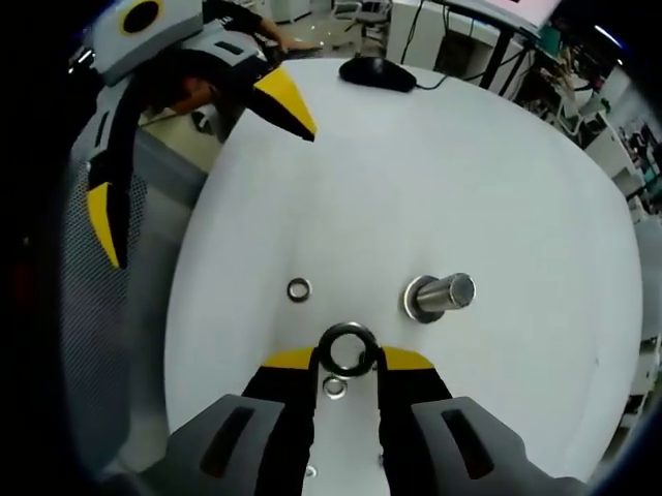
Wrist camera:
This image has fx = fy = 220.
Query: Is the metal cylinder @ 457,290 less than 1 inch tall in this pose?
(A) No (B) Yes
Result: A
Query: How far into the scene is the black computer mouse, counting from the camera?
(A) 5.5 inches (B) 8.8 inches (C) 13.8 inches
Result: B
